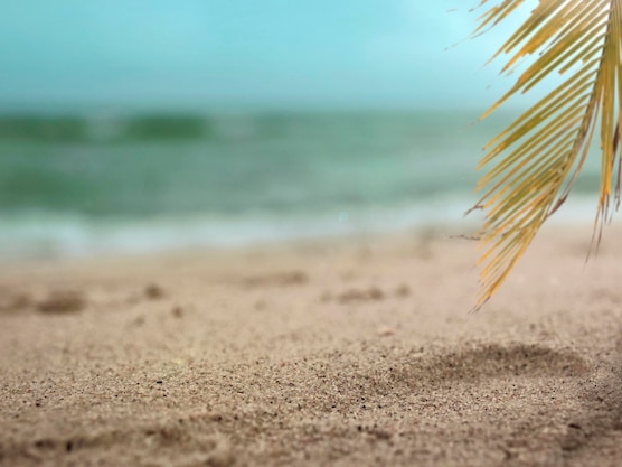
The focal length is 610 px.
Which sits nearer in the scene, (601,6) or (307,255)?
(601,6)

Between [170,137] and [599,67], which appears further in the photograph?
[170,137]

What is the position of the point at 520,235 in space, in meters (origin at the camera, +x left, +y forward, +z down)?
(-0.45, 1.30, 0.00)

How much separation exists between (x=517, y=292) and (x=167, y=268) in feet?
9.06

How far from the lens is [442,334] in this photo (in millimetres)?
1990

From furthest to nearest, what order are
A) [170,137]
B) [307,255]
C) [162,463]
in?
[170,137], [307,255], [162,463]

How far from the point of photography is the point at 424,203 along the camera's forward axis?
25.2ft

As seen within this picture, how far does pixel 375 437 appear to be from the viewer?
131 cm

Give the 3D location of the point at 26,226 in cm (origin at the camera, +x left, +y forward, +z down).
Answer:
(308, 668, -7)

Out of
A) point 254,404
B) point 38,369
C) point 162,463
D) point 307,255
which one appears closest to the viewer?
point 162,463

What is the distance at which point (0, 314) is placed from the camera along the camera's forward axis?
10.3ft

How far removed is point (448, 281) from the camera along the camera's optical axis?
314 centimetres

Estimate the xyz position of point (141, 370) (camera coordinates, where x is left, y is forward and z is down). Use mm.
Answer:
(478, 1733, 385)

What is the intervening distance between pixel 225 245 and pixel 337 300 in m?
2.73

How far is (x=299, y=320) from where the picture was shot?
7.90 ft

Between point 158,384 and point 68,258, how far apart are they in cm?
388

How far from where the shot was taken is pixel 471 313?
2.25 metres

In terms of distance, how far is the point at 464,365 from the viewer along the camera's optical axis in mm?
1705

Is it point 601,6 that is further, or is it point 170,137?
point 170,137

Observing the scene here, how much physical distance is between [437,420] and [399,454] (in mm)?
182

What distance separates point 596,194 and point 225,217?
465 centimetres

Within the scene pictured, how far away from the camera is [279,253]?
496 cm

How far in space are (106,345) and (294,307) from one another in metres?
0.87
